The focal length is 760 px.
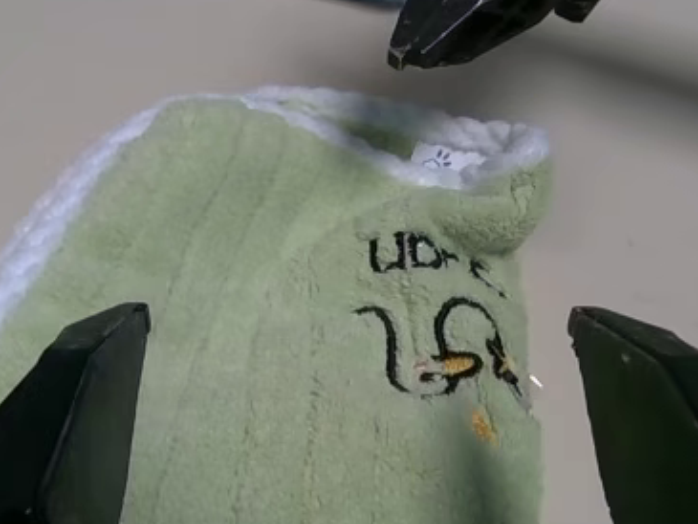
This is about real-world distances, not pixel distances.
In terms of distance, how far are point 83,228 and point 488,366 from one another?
3.96 inches

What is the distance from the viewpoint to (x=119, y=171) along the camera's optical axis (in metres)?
0.19

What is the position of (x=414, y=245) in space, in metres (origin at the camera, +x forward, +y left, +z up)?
(0.192, -0.016, 0.004)

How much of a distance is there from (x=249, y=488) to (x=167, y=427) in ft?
0.07

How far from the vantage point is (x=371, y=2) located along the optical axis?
370 millimetres

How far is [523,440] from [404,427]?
27 millimetres

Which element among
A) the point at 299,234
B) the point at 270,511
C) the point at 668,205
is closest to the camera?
the point at 270,511

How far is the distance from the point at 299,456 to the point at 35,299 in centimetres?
6.7

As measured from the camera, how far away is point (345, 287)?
0.616 ft

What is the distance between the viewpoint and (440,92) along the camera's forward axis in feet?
1.07

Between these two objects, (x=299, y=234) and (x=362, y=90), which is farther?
(x=362, y=90)

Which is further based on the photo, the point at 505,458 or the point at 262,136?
the point at 262,136

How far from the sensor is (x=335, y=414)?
0.17 metres

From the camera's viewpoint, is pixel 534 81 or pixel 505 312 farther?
pixel 534 81

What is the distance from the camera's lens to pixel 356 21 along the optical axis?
1.172 feet

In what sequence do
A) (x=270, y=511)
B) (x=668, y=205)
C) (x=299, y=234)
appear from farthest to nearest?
(x=668, y=205) → (x=299, y=234) → (x=270, y=511)

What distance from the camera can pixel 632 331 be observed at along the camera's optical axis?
0.11m

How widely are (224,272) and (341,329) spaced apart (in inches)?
1.29

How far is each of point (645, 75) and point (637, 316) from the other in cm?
15.1

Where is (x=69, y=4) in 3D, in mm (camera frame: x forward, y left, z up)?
(340, 130, 120)

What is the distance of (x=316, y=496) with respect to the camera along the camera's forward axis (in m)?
0.15

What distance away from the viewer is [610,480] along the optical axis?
107 mm

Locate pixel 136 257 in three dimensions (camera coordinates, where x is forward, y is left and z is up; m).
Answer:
(0.180, 0.052, 0.001)
